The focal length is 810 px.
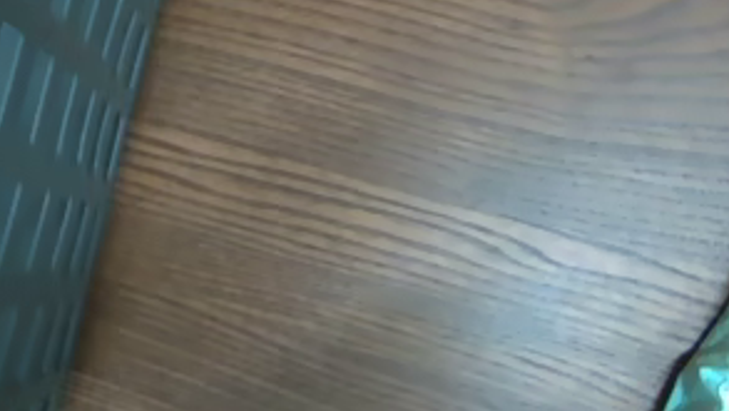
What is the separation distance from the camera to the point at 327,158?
14.07 inches

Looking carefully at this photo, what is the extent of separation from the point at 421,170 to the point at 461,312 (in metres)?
0.064

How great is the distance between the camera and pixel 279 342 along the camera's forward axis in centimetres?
35.1

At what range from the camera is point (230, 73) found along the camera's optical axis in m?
0.363

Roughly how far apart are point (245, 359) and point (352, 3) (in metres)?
0.165

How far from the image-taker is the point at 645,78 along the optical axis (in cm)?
35.4

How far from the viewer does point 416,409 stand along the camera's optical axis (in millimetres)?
346

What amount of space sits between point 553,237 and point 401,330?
3.01 inches

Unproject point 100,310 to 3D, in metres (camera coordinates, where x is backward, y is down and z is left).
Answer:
(-0.356, 0.046, 0.116)

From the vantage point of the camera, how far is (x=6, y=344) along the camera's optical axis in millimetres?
255

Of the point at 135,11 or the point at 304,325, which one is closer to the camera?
the point at 135,11

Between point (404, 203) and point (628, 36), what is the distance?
124 millimetres

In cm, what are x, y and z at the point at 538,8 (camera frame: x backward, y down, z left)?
(-35.9, -8.8, -7.8)

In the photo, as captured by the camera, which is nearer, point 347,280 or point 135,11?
point 135,11

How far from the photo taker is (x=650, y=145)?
1.153 feet

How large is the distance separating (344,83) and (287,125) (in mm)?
32

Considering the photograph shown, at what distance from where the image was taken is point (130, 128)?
36.2cm

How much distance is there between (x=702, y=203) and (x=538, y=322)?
88mm

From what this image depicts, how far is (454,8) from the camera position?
36.1 cm

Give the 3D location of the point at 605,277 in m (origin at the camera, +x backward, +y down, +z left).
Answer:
(-0.347, 0.031, -0.103)

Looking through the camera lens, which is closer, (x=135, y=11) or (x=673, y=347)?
(x=135, y=11)
